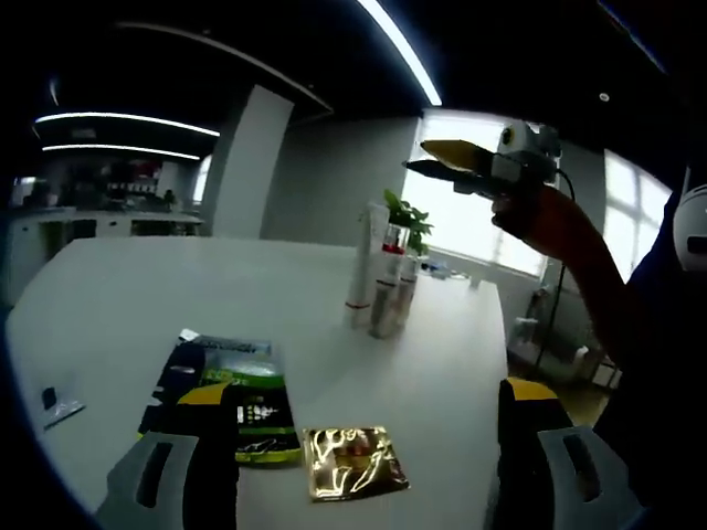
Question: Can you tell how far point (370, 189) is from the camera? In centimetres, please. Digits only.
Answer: 261.5

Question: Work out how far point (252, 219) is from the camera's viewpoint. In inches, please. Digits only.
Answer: 104.7

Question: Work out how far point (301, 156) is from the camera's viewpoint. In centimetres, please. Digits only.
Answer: 307.8

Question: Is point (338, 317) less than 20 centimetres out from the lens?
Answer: no

